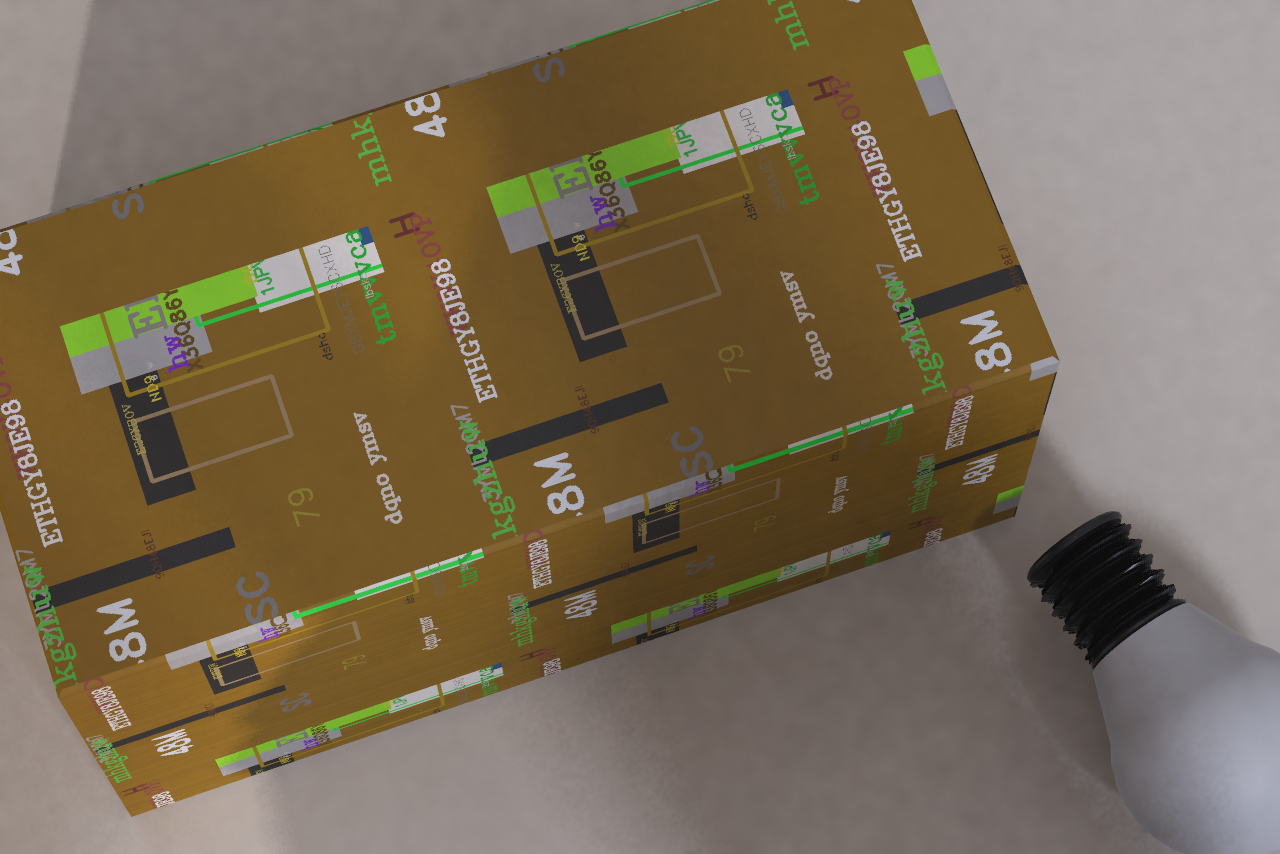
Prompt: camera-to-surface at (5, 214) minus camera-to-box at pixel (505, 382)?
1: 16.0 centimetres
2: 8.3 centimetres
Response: 2

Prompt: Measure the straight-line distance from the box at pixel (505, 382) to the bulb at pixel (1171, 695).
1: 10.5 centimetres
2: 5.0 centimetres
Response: 1

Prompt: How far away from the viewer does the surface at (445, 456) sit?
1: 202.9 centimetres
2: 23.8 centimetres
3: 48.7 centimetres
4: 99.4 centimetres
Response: 3

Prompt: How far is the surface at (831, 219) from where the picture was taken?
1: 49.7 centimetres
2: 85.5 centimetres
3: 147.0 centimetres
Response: 1

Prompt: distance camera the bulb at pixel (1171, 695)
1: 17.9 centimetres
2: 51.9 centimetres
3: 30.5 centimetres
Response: 2

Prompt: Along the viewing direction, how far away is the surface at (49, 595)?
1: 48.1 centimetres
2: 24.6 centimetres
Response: 1

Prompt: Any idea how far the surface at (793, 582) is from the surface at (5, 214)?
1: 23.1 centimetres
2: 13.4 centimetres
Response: 2

